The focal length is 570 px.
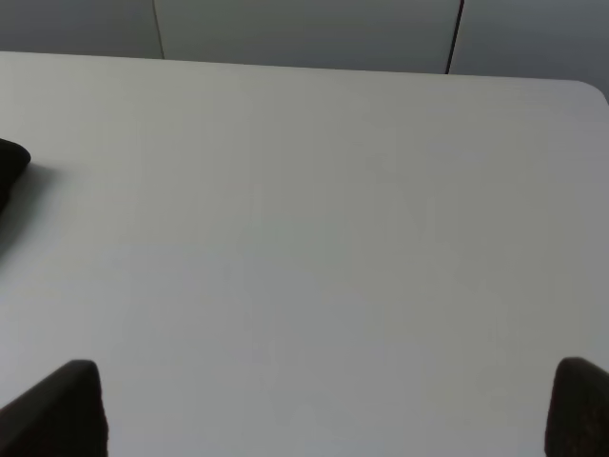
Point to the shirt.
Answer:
[10,167]

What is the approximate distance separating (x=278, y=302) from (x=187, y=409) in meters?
0.10

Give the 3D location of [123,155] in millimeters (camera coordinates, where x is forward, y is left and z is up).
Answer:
(551, 171, 73)

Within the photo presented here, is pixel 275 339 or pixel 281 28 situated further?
pixel 281 28

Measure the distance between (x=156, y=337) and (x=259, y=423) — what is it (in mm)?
101

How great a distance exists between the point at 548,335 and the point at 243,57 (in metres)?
0.53

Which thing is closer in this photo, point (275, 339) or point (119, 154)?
point (275, 339)

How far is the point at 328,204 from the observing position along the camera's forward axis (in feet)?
1.68

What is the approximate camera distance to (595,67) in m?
0.74

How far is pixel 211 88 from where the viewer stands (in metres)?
0.63

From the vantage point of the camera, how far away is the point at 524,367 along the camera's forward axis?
1.335 ft

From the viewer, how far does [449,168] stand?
547 millimetres

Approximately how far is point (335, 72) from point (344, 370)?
14.60 inches

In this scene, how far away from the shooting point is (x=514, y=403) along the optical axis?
1.275ft

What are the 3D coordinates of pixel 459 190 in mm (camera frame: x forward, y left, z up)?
(526, -144, 38)

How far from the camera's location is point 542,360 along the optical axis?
0.41 metres

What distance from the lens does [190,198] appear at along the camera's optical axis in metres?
0.51

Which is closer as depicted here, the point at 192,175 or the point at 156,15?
the point at 192,175
